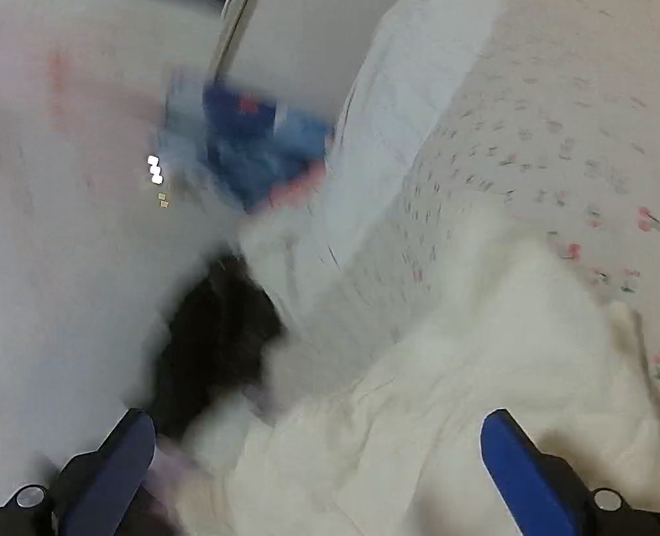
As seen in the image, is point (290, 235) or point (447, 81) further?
point (290, 235)

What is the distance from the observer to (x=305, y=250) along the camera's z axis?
0.897 m

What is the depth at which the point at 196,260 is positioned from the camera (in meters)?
1.461

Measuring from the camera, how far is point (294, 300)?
0.896 m

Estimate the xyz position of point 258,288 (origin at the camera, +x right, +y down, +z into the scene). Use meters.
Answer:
(-0.171, 0.048, 0.969)

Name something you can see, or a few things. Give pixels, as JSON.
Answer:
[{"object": "blue patterned fabric", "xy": [250, 148]}]

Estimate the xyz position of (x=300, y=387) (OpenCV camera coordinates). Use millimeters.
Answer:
(-52, 215, 709)

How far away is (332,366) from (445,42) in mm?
534

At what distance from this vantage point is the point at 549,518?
68mm

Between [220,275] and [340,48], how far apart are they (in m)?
0.609

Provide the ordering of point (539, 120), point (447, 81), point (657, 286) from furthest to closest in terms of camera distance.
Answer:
point (447, 81)
point (539, 120)
point (657, 286)

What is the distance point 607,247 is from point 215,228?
4.137 ft

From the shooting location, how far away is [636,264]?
0.185m

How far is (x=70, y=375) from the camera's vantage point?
108.9cm

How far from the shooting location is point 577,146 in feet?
0.881

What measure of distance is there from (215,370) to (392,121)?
647mm

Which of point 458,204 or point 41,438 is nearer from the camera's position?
point 458,204

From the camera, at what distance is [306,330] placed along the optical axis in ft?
2.627
